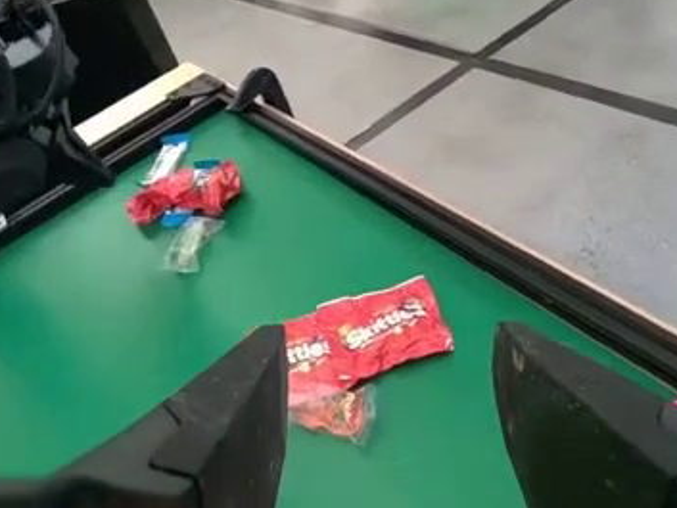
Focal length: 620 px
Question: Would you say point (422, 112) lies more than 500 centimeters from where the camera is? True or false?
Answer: False

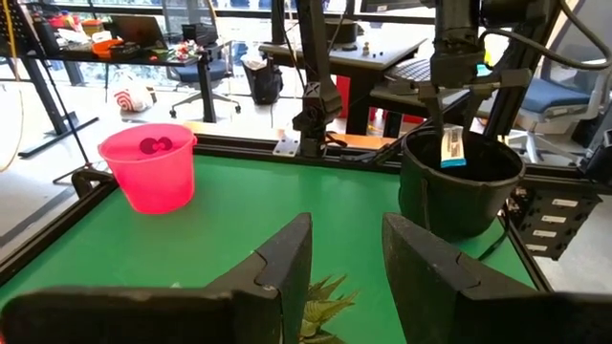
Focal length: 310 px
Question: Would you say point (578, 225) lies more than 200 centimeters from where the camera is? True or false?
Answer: False

